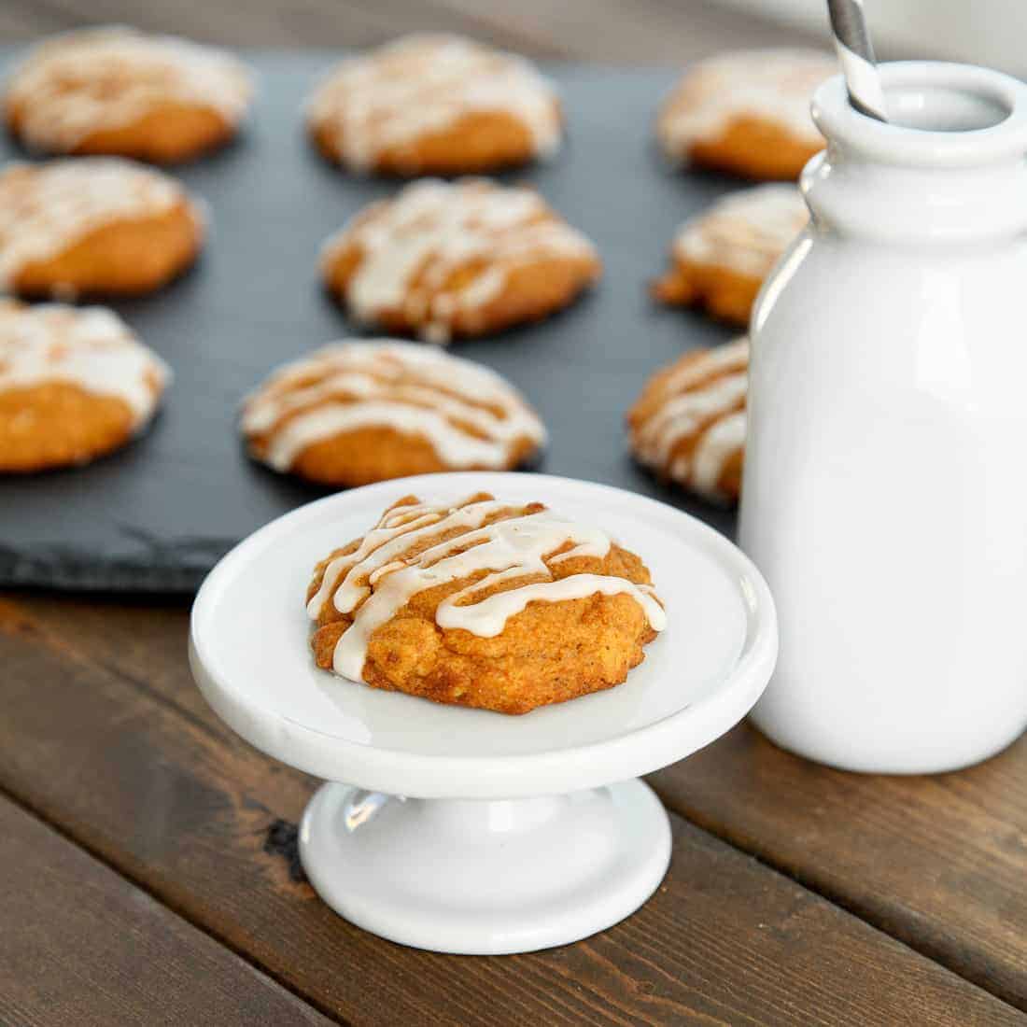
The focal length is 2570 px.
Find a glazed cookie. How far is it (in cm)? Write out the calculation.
Position in the image: (483, 607)
Opposite edges: (307, 601), (665, 616)
Size in pixels = √((665 - 307)² + (616 - 601)²) = 358 px
Physical size ≈ 6.3 cm
Depth = focal length · physical size / size in pixels = 2570 · 6.3 / 358 = 45.2 cm
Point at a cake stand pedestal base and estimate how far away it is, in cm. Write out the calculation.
Position in the image: (485, 865)
Opposite edges: (303, 865), (667, 863)
Size in pixels = √((667 - 303)² + (865 - 863)²) = 364 px
Physical size ≈ 6.7 cm
Depth = focal length · physical size / size in pixels = 2570 · 6.7 / 364 = 47.3 cm
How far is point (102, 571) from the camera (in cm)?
58.3
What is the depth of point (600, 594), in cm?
45.3
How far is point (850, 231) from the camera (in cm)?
47.4
